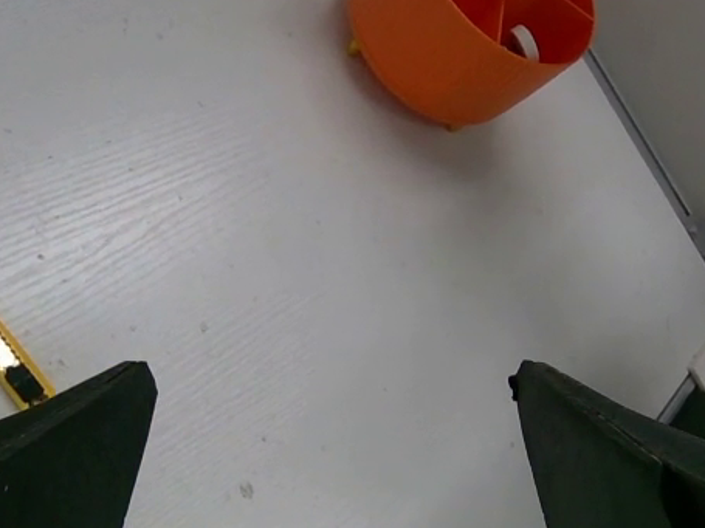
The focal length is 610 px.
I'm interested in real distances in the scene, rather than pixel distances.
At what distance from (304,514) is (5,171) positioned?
8.65 inches

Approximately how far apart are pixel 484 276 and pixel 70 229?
10.15 inches

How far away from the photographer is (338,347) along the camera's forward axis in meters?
0.34

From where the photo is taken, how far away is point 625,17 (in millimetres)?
598

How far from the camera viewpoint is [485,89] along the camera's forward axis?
0.37 meters

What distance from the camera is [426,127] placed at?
43.2 cm

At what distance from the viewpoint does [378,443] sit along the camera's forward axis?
334 mm

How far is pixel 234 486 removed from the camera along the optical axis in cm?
28.9

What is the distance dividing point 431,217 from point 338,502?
19.3cm

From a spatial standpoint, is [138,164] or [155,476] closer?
[155,476]

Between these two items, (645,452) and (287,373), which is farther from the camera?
(287,373)

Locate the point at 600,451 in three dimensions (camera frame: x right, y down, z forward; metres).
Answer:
(0.041, 0.031, 0.098)

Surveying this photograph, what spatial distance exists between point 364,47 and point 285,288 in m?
0.17

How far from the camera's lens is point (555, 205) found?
1.562ft

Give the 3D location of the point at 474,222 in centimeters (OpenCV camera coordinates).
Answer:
(8.6, -2.9, 42.7)

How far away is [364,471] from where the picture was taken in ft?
1.07

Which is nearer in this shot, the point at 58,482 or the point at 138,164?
the point at 58,482
